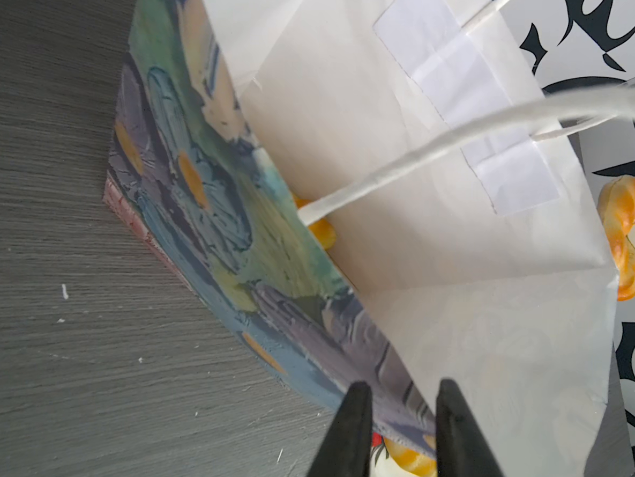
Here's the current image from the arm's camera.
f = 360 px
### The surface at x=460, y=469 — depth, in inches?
2.5 inches

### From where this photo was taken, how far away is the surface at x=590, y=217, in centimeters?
16.1 centimeters

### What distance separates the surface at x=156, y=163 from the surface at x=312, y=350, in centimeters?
8.6 centimeters

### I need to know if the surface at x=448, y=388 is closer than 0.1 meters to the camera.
yes

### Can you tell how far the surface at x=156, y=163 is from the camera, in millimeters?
147 millimeters

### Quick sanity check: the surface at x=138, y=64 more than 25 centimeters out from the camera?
no

